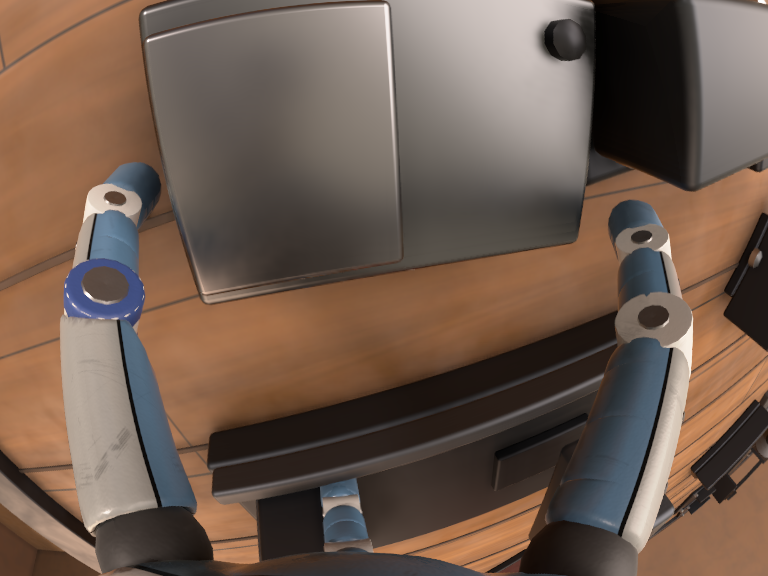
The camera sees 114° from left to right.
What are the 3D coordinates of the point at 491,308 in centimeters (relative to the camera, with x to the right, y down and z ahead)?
(5.4, 1.0, 19.0)

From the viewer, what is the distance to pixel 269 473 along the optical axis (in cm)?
16.1

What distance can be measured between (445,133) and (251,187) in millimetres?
49

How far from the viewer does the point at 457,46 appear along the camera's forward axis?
79mm

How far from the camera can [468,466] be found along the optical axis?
0.712 ft

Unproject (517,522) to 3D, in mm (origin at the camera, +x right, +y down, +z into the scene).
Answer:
(155, 272, 373)

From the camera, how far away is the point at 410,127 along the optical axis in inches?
3.44

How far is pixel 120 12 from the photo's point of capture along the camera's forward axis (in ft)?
0.285

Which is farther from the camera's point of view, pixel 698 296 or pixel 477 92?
pixel 698 296

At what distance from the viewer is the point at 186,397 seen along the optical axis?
0.173 meters

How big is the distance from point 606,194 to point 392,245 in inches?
5.68

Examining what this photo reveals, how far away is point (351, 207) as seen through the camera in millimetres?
82

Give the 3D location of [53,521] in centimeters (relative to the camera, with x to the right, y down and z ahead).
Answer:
(-26.4, 18.7, 18.8)

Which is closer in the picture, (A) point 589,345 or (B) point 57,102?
(B) point 57,102

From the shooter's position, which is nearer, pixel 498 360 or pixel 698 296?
pixel 498 360

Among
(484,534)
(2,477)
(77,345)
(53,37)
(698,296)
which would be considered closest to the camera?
(77,345)

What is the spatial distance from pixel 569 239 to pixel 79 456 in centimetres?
13.6

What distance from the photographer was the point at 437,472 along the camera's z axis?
0.212 meters

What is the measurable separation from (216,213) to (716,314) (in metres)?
0.404

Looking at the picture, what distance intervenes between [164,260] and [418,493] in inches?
7.75

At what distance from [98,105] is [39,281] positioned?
8.4cm

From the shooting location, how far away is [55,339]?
139mm

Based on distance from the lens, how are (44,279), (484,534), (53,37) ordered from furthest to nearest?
(484,534) > (44,279) > (53,37)
